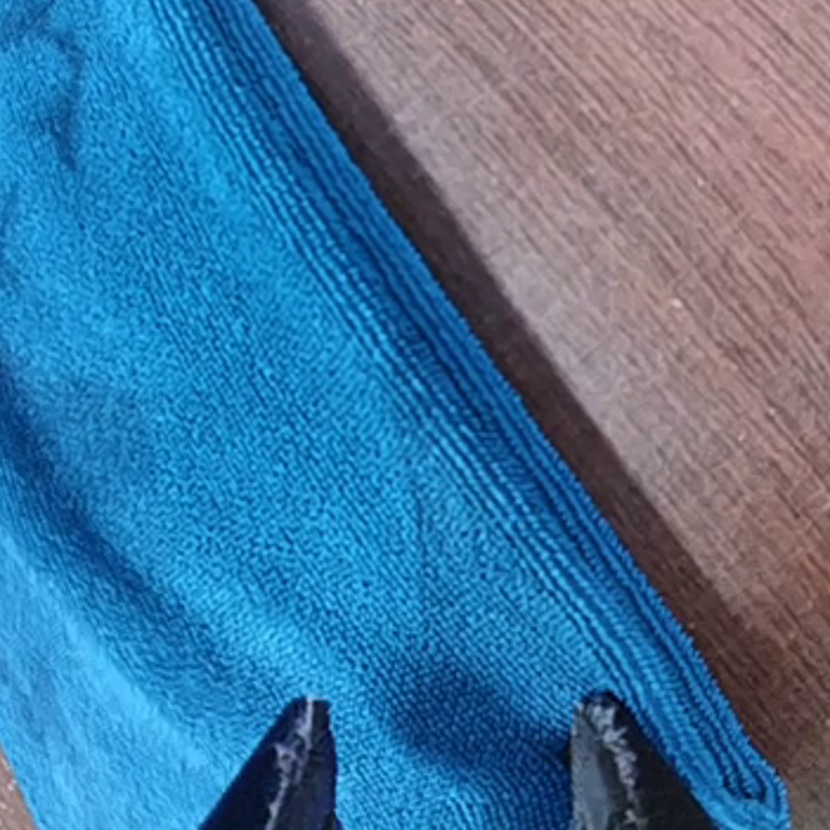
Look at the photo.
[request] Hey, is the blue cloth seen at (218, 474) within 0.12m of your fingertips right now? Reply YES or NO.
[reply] YES
